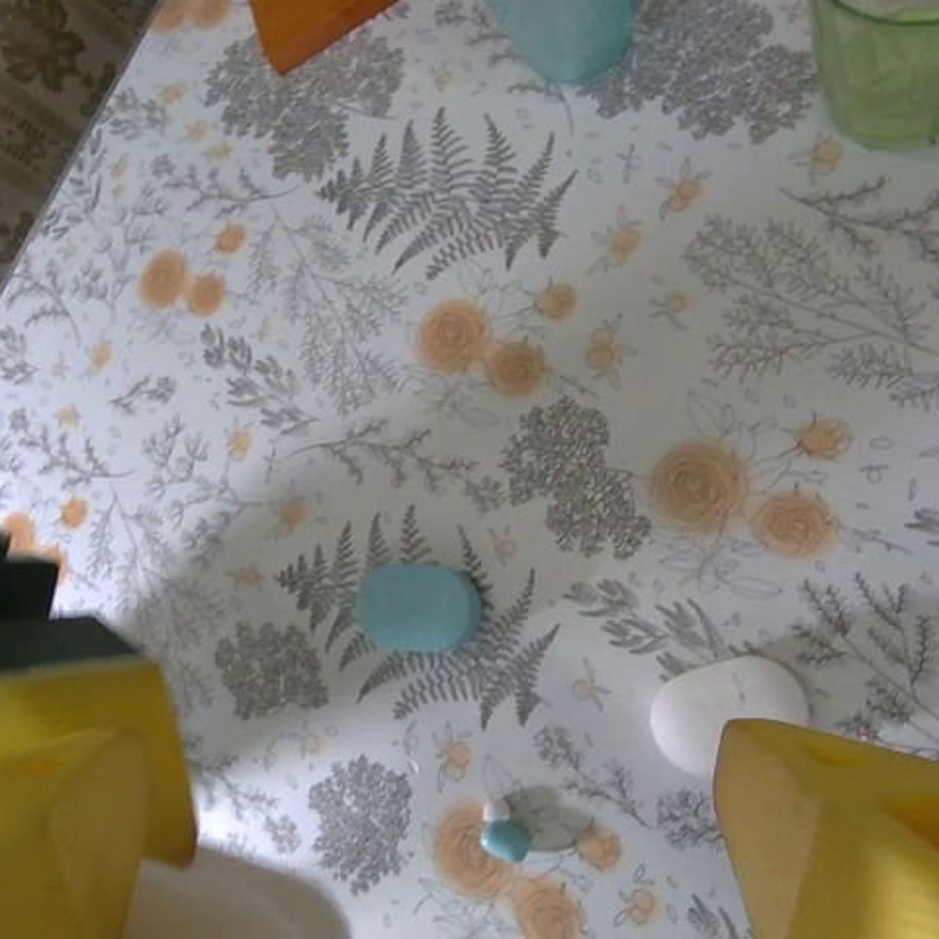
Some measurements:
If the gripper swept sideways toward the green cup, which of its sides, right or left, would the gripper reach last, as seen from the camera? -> right
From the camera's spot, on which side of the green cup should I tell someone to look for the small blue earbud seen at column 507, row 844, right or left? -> left
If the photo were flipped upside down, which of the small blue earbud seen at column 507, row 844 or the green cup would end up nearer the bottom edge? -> the green cup
